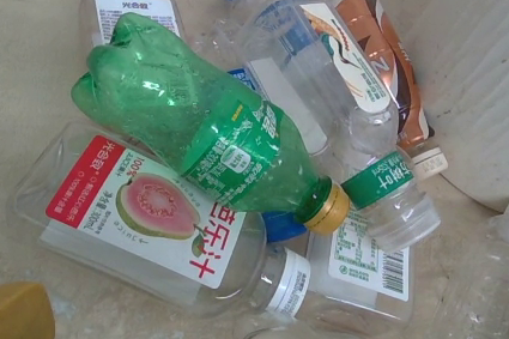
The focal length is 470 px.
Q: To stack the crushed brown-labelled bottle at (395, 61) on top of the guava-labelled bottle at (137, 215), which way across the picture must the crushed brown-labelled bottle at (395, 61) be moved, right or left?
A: left
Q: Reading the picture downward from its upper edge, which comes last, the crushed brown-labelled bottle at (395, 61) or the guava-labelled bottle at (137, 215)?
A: the guava-labelled bottle
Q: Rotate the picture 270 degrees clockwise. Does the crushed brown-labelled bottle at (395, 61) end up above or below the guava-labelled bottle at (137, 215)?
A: above
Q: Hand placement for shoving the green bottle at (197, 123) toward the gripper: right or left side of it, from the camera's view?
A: left
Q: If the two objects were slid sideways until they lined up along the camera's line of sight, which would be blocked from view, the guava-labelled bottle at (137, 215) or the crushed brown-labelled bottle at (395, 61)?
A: the crushed brown-labelled bottle
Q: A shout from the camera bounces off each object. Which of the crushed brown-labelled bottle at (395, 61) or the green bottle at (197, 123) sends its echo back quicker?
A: the green bottle
